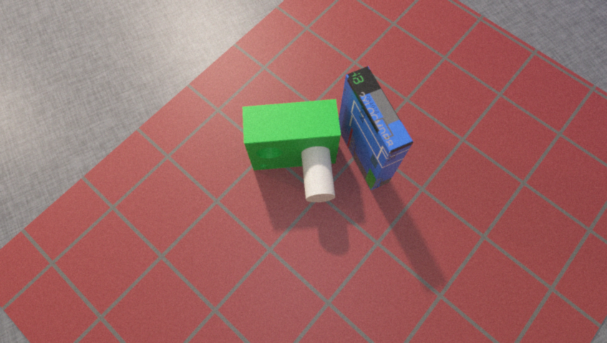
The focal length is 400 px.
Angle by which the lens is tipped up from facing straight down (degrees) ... 20
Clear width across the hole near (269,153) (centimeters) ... 2.0
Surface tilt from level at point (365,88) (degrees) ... 0
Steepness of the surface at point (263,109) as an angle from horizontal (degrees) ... 0
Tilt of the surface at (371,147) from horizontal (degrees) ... 90
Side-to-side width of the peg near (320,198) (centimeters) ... 2.2
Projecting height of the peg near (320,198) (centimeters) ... 3.7
